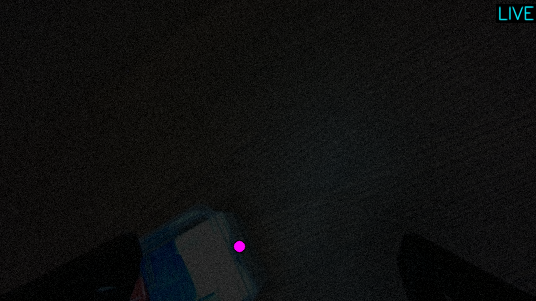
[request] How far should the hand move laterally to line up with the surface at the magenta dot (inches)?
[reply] Measured sideways from the fingers, the position of the surface at the magenta dot is 1.4 inches to the left.
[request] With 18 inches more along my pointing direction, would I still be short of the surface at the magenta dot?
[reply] nope
